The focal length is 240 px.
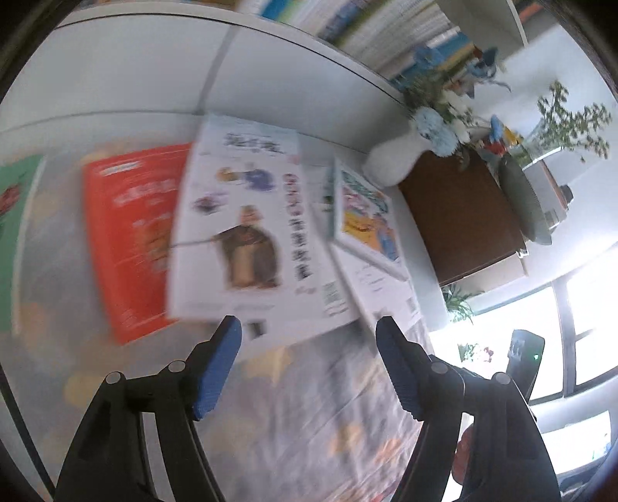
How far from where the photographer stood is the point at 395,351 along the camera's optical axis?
0.282ft

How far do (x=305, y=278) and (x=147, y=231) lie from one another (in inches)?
7.24

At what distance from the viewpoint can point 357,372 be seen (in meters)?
0.28

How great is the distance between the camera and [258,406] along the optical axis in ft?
0.66

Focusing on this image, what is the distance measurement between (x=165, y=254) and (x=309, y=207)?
7.74 inches

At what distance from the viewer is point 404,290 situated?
383mm

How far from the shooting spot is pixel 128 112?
24.5 centimetres

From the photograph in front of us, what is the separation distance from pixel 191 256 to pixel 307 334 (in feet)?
0.48

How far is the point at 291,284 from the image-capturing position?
0.850 feet

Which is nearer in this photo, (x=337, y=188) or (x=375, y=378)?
(x=375, y=378)

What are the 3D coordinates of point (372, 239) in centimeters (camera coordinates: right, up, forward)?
(10.5, 2.8, 37.3)

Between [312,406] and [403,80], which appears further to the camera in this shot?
[403,80]

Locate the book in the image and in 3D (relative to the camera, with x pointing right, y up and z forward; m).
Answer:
(236, 228), at (-0.077, 0.031, 0.251)

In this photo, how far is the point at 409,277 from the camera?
1.420 feet

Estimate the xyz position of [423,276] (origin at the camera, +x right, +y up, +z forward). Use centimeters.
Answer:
(25.5, -4.3, 47.7)

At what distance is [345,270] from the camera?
12.37 inches

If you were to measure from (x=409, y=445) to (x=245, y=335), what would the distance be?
0.33m

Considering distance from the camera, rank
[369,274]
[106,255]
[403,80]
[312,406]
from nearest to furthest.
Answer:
1. [106,255]
2. [312,406]
3. [369,274]
4. [403,80]
